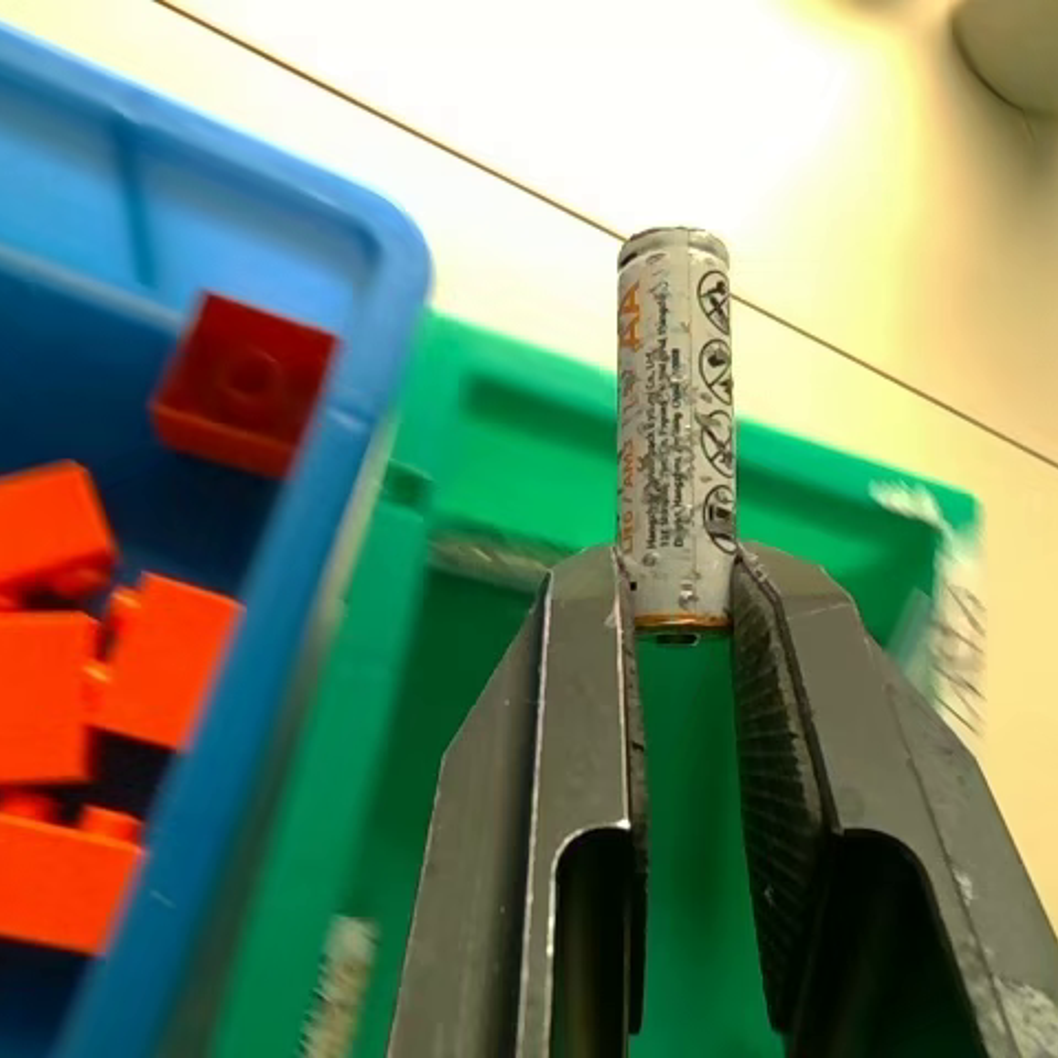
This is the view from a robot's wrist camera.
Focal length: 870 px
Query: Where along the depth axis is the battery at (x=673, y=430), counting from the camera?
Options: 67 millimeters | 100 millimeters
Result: 100 millimeters
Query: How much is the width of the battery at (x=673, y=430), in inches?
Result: 0.5 inches
